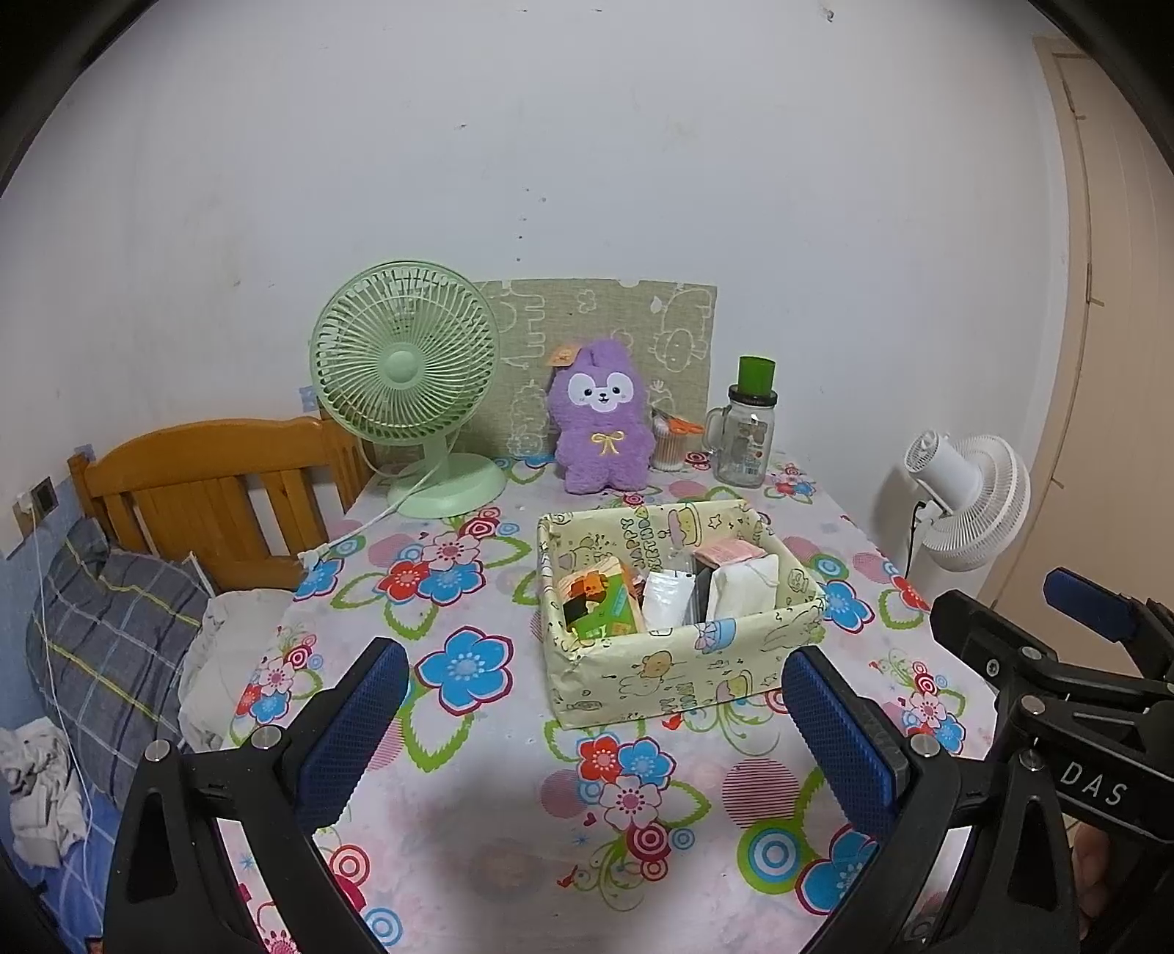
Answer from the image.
1. How wide should I open the fingers to get around the purple plush?
For the purple plush, the width is 124 millimeters.
2. What distance separates the green desk fan from the camera?
The green desk fan sits 410 millimeters from the camera.
3. The green lid and the yellow cartoon-print fabric basket: which of them is farther from the lens?
Of the two, the green lid and the yellow cartoon-print fabric basket, the farther is the green lid.
